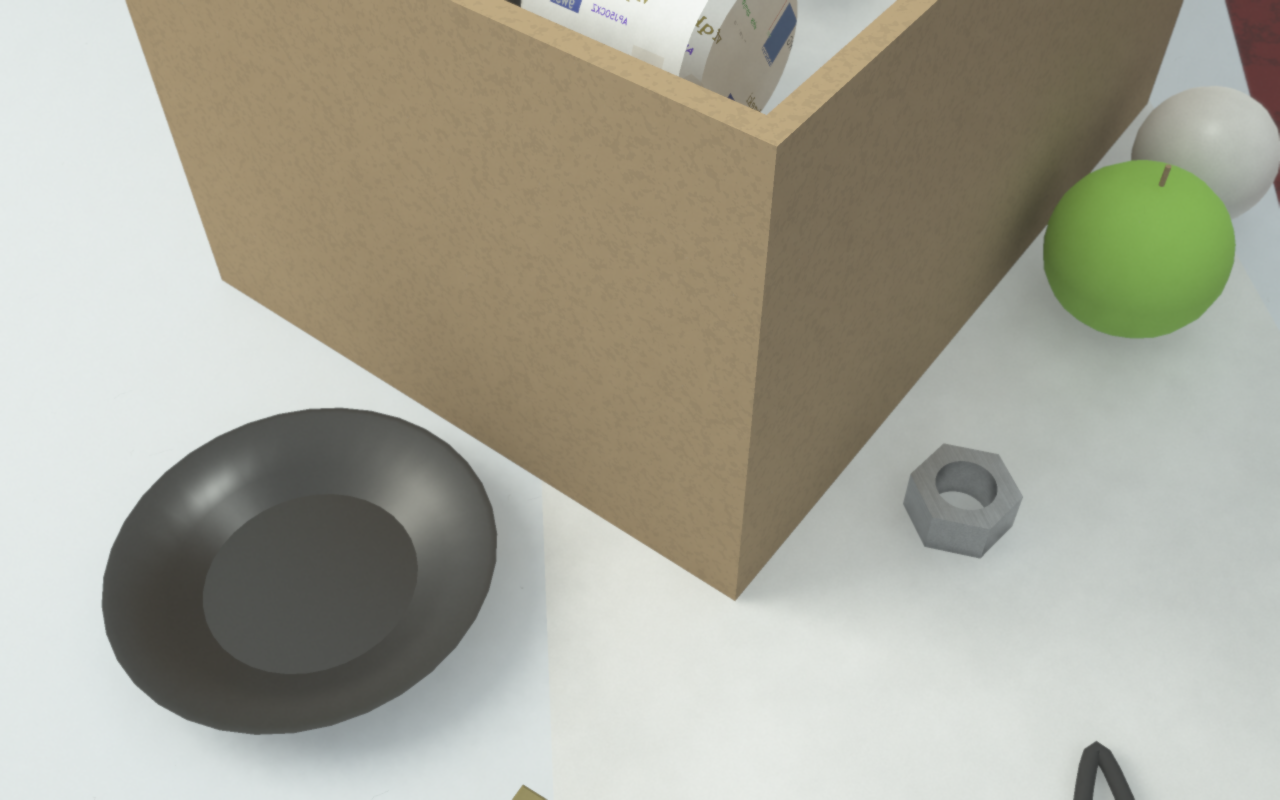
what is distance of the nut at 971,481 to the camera 52.8 cm
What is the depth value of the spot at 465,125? 41.7 cm
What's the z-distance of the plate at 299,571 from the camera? 50.8 cm
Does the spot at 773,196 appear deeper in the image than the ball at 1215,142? no
